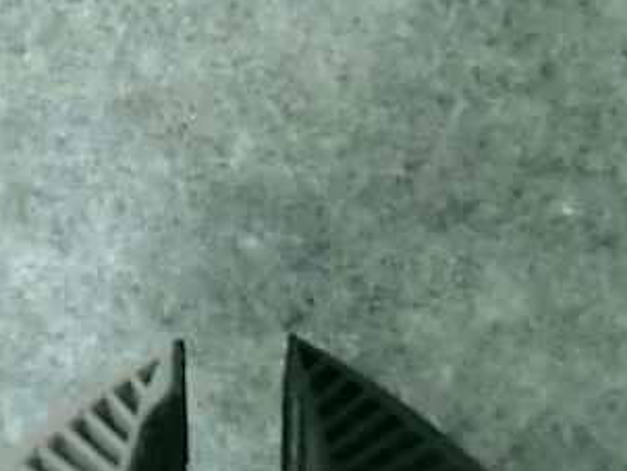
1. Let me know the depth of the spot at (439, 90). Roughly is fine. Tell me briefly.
It's 15 cm away.
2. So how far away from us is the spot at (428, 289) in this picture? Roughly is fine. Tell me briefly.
It's about 15 cm away.
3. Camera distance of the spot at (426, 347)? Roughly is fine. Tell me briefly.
15 cm or so.
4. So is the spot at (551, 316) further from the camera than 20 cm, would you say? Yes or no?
no
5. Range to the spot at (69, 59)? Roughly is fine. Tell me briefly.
The camera is 14 cm from the spot at (69, 59).
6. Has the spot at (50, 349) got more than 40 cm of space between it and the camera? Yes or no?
no
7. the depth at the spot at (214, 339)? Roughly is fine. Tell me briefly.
Approximately 15 cm.
